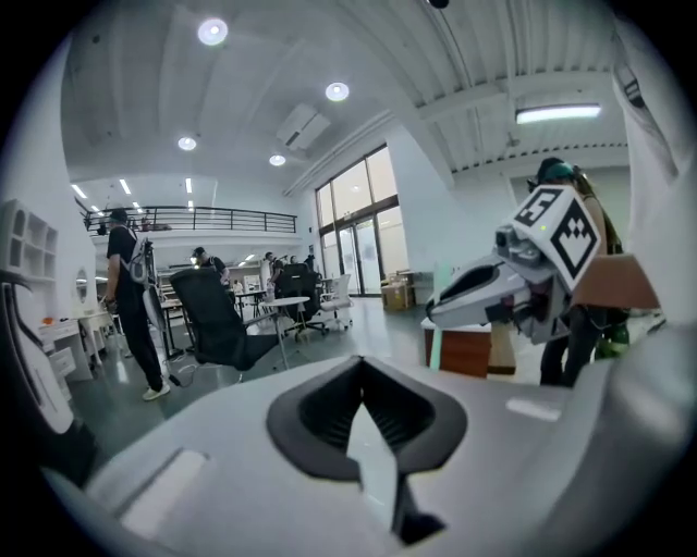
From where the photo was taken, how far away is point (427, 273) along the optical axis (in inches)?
130.13

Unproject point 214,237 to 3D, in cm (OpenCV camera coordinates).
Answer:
(-420.2, -116.7, 392.5)

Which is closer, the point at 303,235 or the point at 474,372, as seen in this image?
the point at 474,372

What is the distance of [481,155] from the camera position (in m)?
1.99

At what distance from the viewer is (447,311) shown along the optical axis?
155 mm

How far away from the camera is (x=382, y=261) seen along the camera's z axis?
14.644 feet

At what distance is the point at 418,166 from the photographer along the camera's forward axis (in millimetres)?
3158

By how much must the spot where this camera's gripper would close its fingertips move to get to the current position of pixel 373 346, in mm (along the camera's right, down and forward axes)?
(191, 747, 1681)

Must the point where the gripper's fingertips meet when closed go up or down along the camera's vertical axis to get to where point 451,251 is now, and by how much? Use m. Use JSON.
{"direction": "up", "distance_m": 0.564}

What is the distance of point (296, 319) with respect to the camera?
208.9 centimetres

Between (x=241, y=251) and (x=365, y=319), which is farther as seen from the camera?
(x=241, y=251)

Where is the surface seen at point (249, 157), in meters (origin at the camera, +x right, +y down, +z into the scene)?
(-3.484, -3.962, 4.151)

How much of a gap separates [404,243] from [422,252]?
2.246ft

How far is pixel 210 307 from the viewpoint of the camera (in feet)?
2.41

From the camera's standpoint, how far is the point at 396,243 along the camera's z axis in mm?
4146

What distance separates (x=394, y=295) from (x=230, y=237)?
503.0cm

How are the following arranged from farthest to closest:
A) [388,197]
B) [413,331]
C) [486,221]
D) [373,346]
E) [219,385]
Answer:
[388,197] → [486,221] → [413,331] → [373,346] → [219,385]

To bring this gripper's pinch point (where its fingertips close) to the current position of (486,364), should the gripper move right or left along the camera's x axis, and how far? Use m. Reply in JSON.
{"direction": "right", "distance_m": 0.760}

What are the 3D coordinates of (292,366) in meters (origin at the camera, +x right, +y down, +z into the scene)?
(-0.630, 0.893, 1.462)

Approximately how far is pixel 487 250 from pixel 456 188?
1370 mm

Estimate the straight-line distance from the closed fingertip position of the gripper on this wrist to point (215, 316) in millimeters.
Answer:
1056

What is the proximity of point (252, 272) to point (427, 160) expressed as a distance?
25.537 feet

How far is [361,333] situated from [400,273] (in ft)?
5.98

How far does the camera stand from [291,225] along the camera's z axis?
606.6 centimetres

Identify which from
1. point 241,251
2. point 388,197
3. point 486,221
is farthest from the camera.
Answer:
point 241,251

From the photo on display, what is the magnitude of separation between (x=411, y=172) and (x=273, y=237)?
475.8 centimetres

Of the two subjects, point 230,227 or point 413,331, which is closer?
point 413,331
